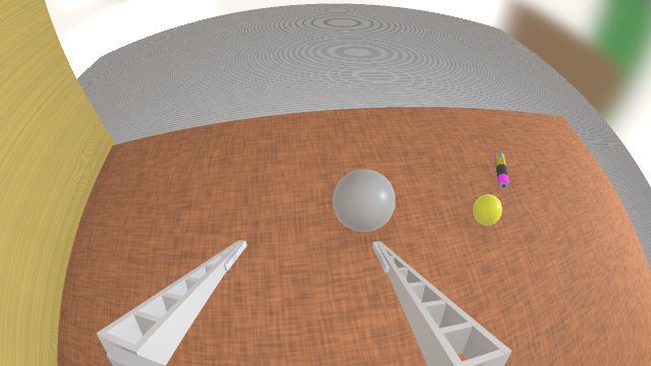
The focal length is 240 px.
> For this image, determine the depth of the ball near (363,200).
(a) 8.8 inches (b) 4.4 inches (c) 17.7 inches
a
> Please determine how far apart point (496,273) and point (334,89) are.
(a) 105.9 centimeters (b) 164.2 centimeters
b
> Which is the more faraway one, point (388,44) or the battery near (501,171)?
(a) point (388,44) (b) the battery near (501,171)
a
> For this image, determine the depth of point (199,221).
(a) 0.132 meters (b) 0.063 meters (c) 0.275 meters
c
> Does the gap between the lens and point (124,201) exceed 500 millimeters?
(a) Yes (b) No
b
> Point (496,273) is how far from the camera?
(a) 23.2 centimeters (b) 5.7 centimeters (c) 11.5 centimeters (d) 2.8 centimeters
a
